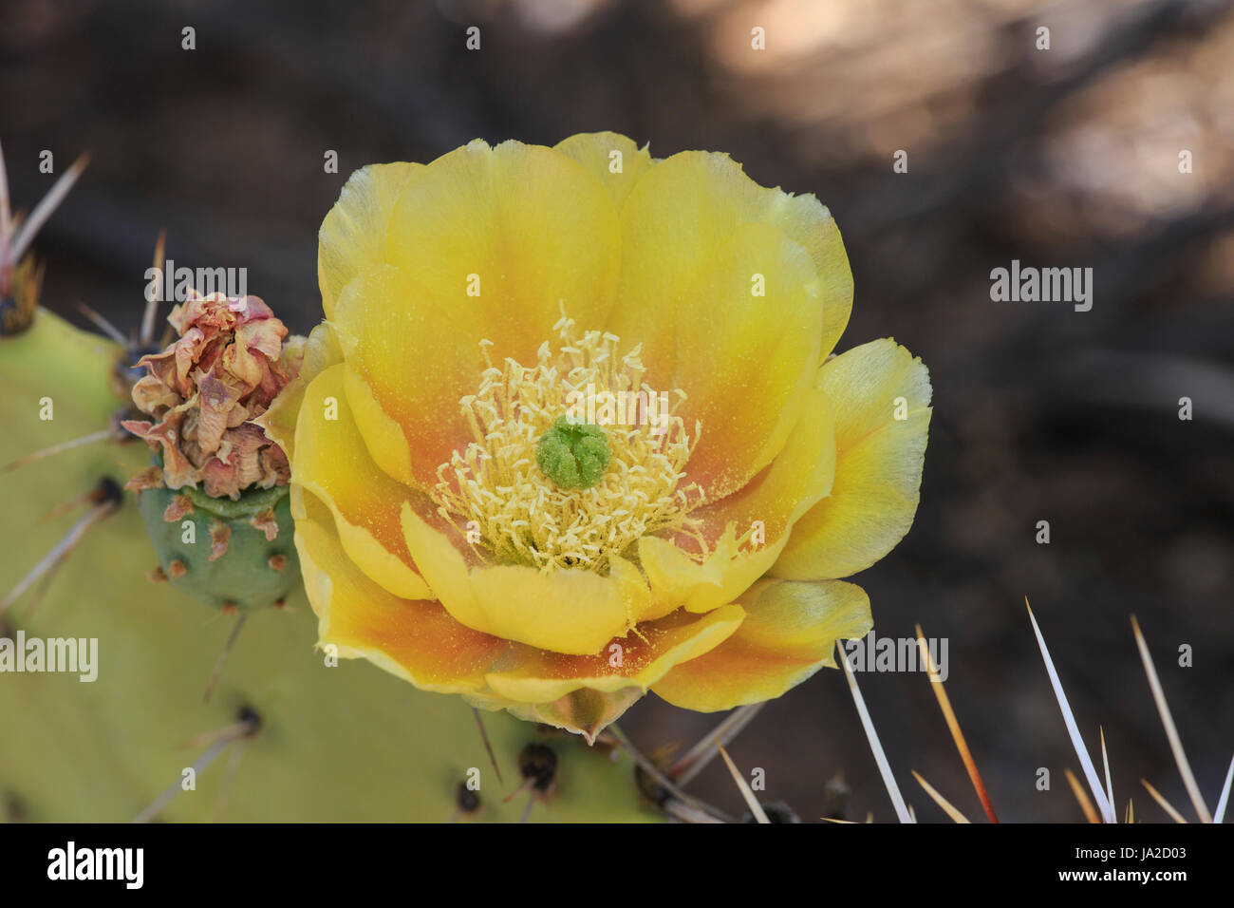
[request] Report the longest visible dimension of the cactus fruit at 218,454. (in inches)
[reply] Roughly 1.5 in
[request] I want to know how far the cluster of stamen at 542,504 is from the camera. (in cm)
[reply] Roughly 24.1 cm
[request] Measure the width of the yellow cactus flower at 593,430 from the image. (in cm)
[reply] Roughly 7.9 cm
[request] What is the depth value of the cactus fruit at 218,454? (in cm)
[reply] Roughly 21.6 cm
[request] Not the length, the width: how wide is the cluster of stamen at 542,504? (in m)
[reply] Roughly 0.033 m
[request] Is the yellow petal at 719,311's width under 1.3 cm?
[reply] No
